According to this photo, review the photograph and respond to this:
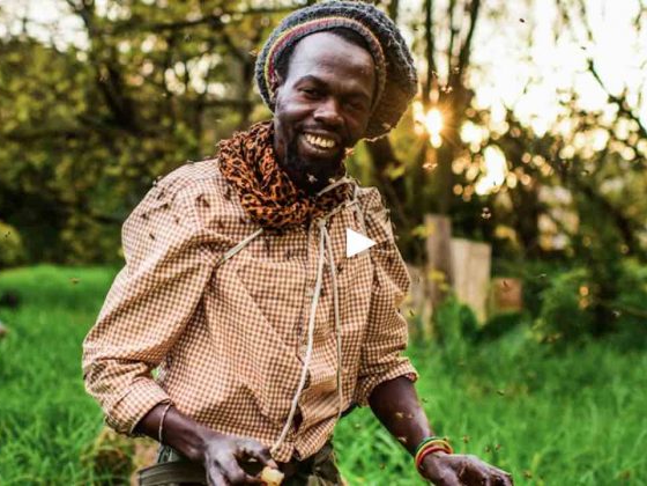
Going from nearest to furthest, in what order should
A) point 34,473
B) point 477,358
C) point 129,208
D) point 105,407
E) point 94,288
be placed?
point 105,407
point 34,473
point 477,358
point 129,208
point 94,288

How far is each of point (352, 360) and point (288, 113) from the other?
58 centimetres

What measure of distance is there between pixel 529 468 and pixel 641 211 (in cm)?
599

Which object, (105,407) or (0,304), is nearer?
(105,407)

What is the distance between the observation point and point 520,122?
506 cm

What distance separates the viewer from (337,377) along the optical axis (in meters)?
2.00

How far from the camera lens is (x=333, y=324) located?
197 cm

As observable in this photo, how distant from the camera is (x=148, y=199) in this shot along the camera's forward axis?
189 centimetres

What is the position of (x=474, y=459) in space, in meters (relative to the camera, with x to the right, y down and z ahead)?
(0.31, 0.45, 1.85)

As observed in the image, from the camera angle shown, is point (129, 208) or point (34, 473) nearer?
point (34, 473)

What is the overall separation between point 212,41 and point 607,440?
14.6 ft

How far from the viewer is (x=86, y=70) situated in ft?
22.9

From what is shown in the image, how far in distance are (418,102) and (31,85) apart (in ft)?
13.2

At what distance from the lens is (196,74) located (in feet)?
26.2

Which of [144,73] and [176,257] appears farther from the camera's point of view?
[144,73]

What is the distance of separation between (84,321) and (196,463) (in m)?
5.94

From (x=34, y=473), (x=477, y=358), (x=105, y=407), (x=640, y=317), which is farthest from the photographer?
(x=640, y=317)

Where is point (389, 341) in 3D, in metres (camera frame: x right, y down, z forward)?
(0.16, 0.24, 2.17)

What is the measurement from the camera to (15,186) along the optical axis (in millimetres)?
8929

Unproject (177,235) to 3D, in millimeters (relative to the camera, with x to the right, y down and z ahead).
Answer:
(-290, -15, 1796)

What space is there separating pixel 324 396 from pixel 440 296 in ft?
14.4

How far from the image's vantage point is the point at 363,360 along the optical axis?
7.11ft

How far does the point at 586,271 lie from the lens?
724cm
